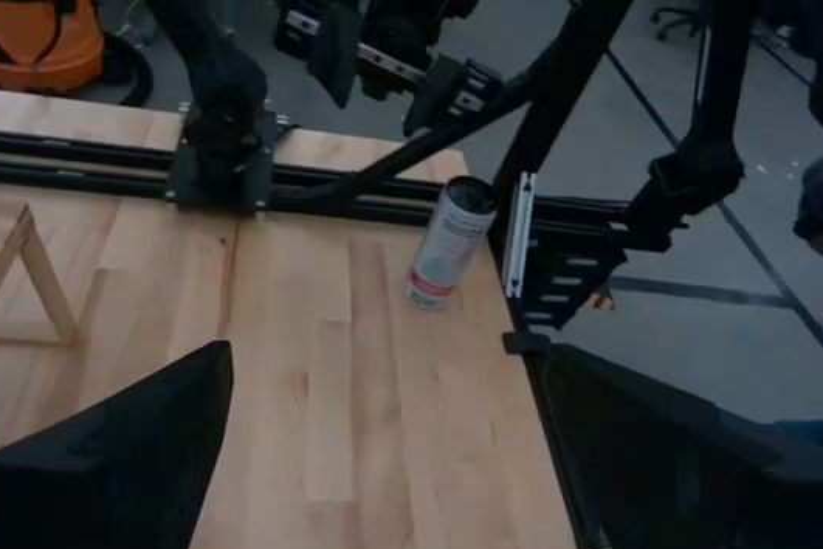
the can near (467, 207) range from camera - 48 centimeters
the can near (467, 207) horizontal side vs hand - right
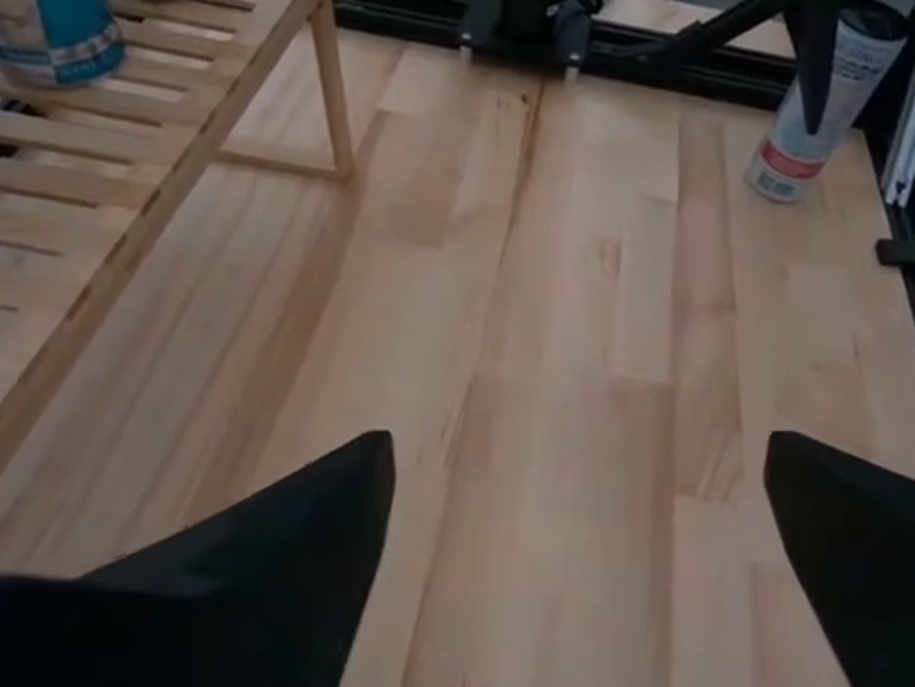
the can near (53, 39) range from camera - 27 centimeters
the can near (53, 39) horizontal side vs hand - left
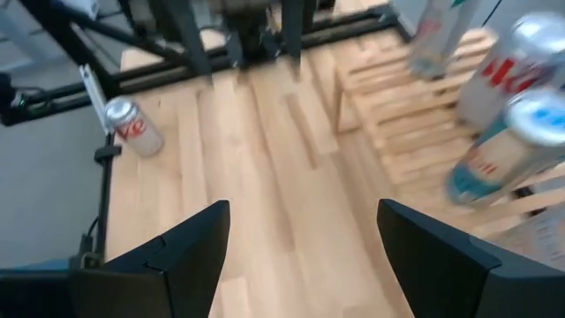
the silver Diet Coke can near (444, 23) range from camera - 34 centimeters
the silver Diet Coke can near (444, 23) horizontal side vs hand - right
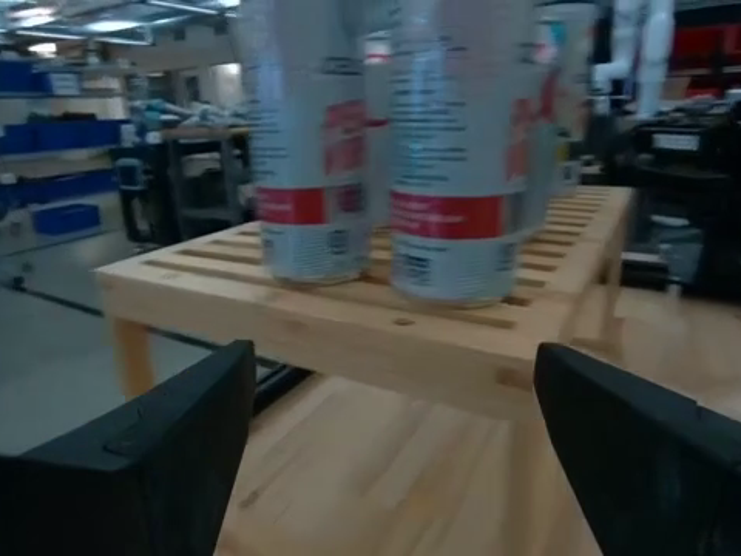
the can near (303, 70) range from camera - 21 centimeters
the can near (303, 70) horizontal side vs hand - left
